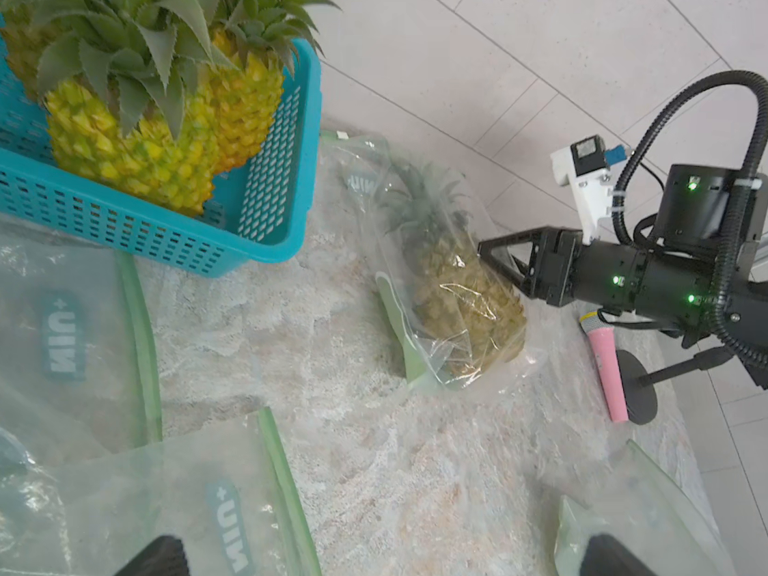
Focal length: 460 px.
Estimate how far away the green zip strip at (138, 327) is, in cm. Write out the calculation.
True size ~ 14.0 cm
Edge pixels: (129, 254), (152, 442)
Apparent size = sqrt((152 - 129)**2 + (442 - 254)**2) = 189 px
Depth = focal length * true size / apparent size = 460 * 14.0 / 189 = 34.1 cm
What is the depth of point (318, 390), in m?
0.420
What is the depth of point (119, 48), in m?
0.256
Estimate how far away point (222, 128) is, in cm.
39.5
